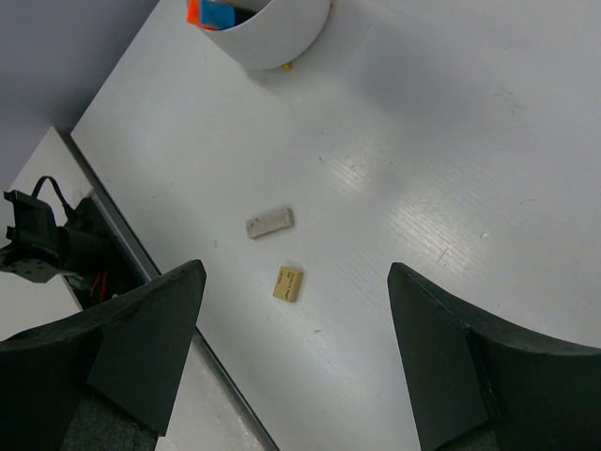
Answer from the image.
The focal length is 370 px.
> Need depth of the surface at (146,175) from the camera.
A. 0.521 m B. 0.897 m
A
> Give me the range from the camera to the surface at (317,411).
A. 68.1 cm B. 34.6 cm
B
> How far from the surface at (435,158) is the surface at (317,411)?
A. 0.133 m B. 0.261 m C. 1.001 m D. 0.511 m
B
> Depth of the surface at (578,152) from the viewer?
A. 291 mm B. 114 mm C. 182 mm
A
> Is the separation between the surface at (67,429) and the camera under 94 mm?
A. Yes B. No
A
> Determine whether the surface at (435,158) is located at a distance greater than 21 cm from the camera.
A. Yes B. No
A
